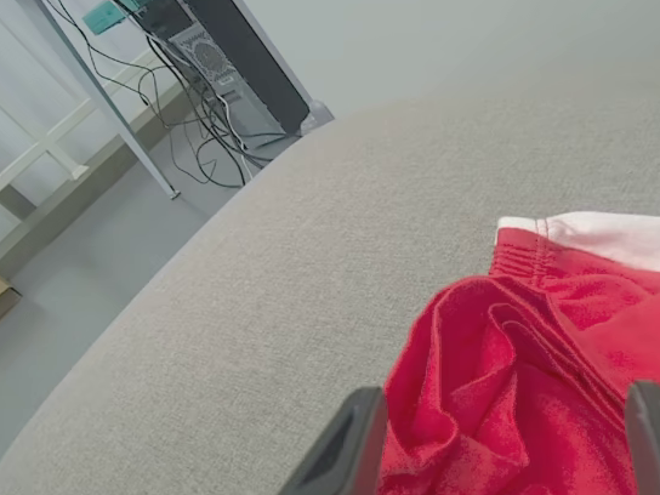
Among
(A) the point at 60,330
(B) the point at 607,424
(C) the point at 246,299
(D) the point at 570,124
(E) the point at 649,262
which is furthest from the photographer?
(A) the point at 60,330

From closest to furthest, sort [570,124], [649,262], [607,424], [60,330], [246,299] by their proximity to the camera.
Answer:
1. [607,424]
2. [649,262]
3. [570,124]
4. [246,299]
5. [60,330]

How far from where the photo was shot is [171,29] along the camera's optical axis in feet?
4.496

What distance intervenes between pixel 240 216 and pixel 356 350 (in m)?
0.268

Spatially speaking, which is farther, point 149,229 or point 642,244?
point 149,229

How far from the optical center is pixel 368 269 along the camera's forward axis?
35.8 cm

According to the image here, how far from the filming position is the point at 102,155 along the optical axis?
198.4 cm

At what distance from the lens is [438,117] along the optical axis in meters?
0.451

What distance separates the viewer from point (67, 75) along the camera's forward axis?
1975 millimetres

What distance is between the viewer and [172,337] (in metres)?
0.465

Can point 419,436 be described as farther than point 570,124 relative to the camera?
No

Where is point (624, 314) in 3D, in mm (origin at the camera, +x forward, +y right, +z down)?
(143, 76, 17)

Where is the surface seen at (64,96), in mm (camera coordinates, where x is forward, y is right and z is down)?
(1983, -734, -426)

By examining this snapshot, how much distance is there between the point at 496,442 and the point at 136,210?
5.707ft

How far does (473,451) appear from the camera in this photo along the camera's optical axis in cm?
12.6

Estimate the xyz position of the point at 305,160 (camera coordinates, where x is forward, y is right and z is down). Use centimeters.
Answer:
(55.3, -1.9, -7.5)

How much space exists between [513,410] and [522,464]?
0.044ft

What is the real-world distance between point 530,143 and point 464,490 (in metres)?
0.263

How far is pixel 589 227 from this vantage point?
0.187 metres

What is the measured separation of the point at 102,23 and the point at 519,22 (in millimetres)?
896

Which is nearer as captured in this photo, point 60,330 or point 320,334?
point 320,334

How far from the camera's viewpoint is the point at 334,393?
0.299m

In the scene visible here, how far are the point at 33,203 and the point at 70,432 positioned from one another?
5.478 feet
